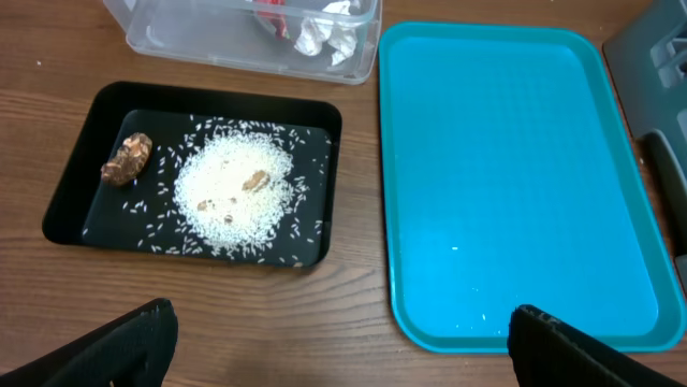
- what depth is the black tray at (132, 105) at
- 40 centimeters
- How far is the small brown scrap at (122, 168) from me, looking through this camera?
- 36 centimeters
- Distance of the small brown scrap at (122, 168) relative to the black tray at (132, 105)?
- 9 centimeters
